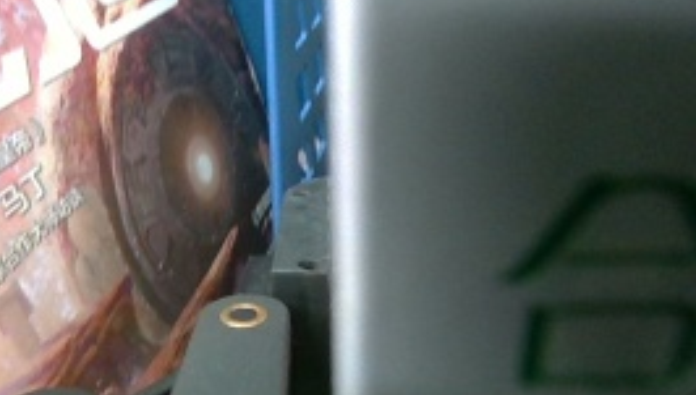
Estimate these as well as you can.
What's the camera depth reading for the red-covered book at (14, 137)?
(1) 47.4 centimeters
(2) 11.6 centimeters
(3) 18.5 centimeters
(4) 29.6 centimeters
(2)

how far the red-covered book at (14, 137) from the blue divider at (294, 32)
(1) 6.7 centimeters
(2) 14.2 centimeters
(1)

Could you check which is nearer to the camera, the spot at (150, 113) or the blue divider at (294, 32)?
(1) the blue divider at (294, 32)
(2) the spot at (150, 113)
(1)

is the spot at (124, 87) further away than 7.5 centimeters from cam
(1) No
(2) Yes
(2)

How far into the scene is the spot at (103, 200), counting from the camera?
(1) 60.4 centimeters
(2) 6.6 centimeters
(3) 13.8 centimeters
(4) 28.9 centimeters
(3)

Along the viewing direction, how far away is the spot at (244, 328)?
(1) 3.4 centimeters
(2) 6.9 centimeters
(2)

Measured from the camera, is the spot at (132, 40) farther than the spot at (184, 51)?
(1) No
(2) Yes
(1)

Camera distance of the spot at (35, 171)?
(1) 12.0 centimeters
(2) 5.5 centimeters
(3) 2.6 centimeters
(1)

